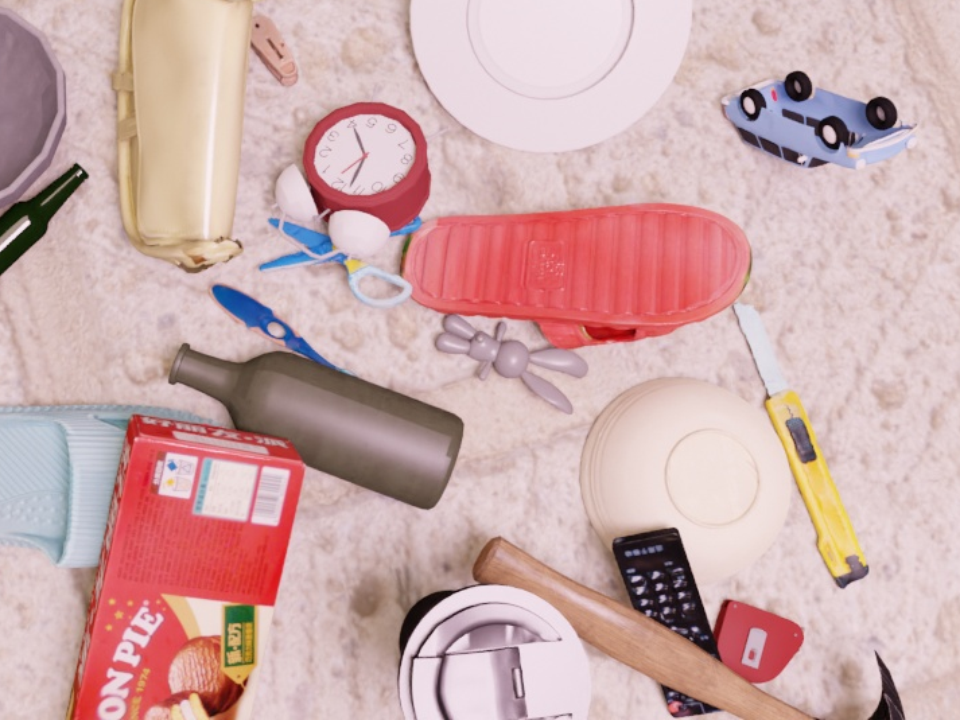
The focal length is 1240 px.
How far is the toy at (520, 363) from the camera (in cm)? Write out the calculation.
Opposite edges: (442, 319), (583, 377)
Real span across the line of sight ≈ 11.2 cm
Span in the image = sqrt((583 - 442)^2 + (377 - 319)^2) = 152 px
Depth = focal length * real span / span in the image = 1240 * 11.2 / 152 = 91.4 cm
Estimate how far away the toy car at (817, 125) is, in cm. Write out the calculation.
Opposite edges: (723, 97), (901, 151)
Real span across the line of sight ≈ 13.6 cm
Span in the image = sqrt((901 - 723)^2 + (151 - 97)^2) = 186 px
Depth = focal length * real span / span in the image = 1240 * 13.6 / 186 = 90.7 cm
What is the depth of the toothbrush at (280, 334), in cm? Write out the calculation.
Opposite edges: (210, 290), (350, 373)
Real span across the line of sight ≈ 12.0 cm
Span in the image = sqrt((350 - 210)^2 + (373 - 290)^2) = 163 px
Depth = focal length * real span / span in the image = 1240 * 12.0 / 163 = 91.3 cm
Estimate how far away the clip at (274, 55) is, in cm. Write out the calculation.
Opposite edges: (253, 17), (293, 85)
Real span across the line of sight ≈ 6.0 cm
Span in the image = sqrt((293 - 253)^2 + (85 - 17)^2) = 79 px
Depth = focal length * real span / span in the image = 1240 * 6.0 / 79 = 94.2 cm
